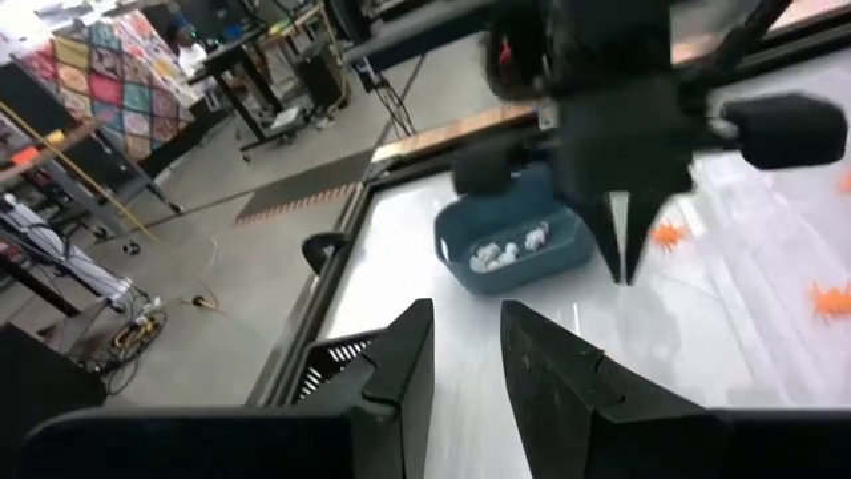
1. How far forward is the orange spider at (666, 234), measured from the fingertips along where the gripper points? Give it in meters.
0.275 meters in the pointing direction.
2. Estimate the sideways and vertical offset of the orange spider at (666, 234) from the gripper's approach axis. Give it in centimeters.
The gripper should go 20.6 centimeters right and 7.1 centimeters down.
